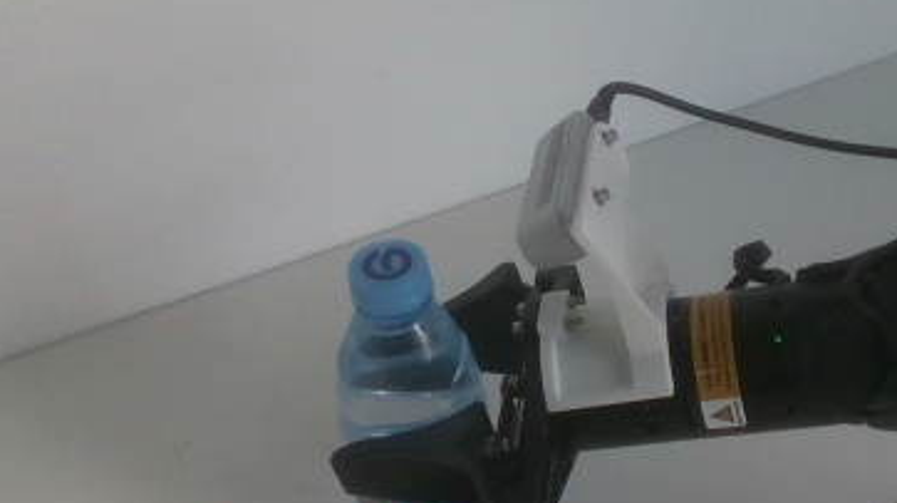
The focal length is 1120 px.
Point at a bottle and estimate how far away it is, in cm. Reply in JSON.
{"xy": [407, 365], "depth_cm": 44.1}
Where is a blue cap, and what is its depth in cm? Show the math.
Position in the image: (392, 276)
Opposite edges: (349, 287), (430, 271)
Apparent span = sqrt((430 - 349)^2 + (287 - 271)^2) = 83 px
Actual span: about 3.2 cm
Depth = focal length * actual span / apparent span = 1120 * 3.2 / 83 = 43.2 cm
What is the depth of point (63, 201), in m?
0.603
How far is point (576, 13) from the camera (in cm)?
68.1
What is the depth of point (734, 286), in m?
0.435
